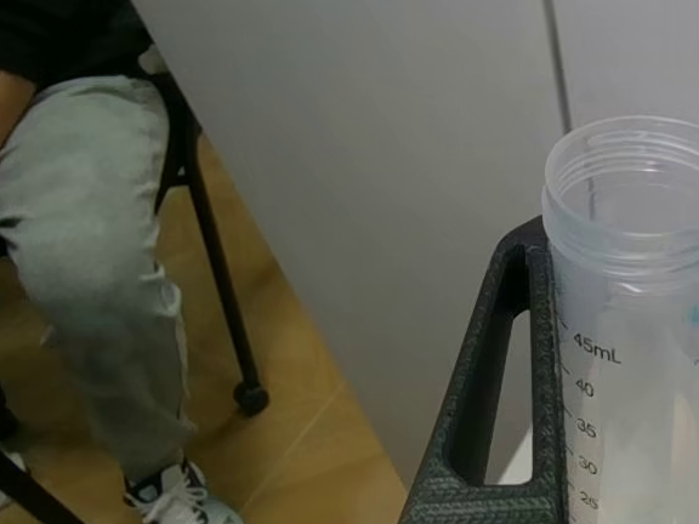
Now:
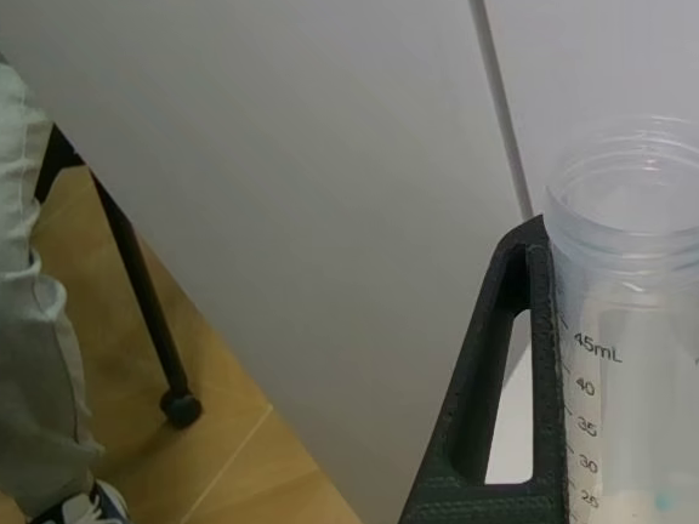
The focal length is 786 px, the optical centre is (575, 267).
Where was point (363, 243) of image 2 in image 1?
[458, 265]
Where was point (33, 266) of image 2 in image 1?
[159, 270]
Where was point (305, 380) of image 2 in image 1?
[385, 370]
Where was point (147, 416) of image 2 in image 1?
[222, 404]
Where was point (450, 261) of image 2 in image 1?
hidden
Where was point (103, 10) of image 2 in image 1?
[292, 99]
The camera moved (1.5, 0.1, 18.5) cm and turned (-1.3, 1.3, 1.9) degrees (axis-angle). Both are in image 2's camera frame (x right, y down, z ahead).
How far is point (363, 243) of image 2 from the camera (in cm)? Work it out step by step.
In image 1: (458, 265)
Lens distortion: small
With the camera's turn undone = (458, 265) rotated by (1.3, -1.3, -1.9) degrees = (439, 251)
Disparity in x = 439 - 363 = 76 px
Pixels from centre = 439 - 575 = -136 px
Depth = (focal length * move right - pixels from centre * move ahead) / disparity = (786 * 1.5 - (-136) * 18.5) / 76 = (1179 - (-2516)) / 76 = 3695 / 76 = 48.6 cm
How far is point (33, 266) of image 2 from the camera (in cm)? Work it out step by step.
In image 1: (159, 270)
Lens distortion: too large to triangulate
Estimated depth ~ 88.8 cm
